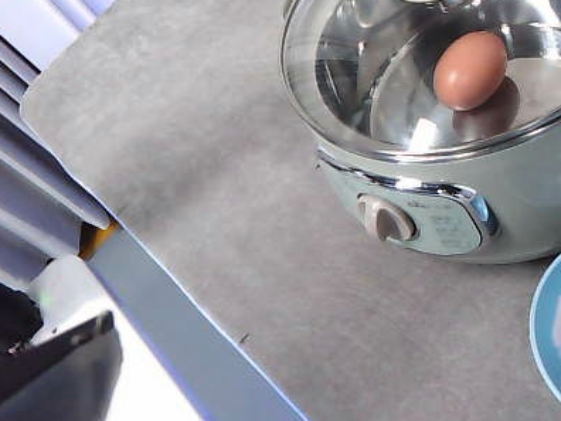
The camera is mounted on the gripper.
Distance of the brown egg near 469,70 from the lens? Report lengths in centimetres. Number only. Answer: 40.4
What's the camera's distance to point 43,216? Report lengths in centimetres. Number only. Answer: 173.8
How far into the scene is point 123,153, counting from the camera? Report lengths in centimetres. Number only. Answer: 67.9
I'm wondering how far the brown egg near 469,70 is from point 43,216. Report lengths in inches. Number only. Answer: 60.1
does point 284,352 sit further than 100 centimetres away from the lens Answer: no
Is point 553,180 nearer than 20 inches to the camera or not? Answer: yes
